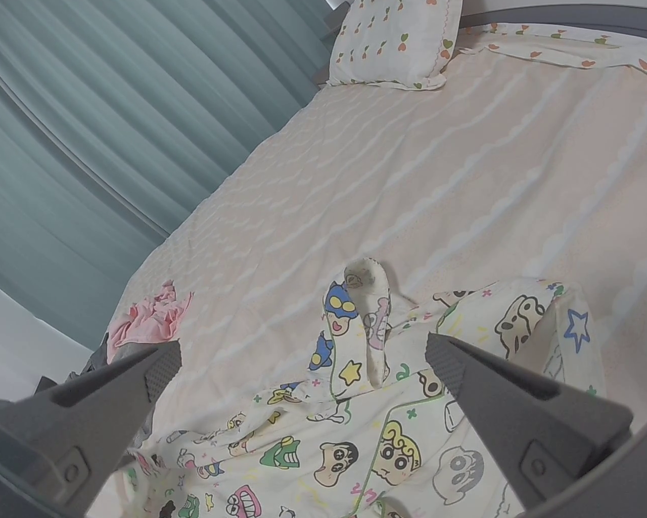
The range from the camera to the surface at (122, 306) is 43.9 inches.
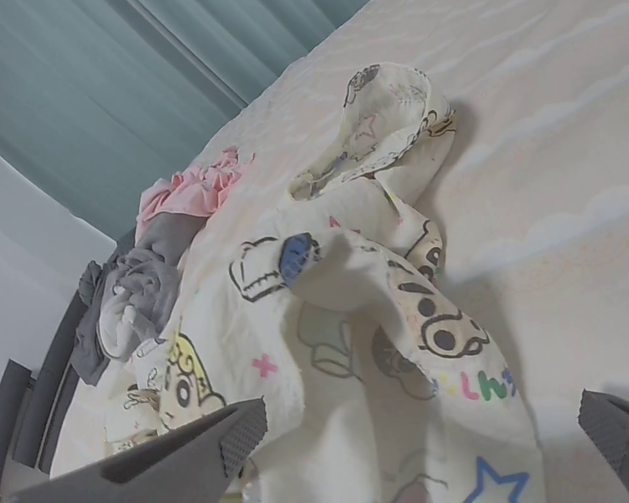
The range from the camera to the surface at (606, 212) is 4.0 inches.
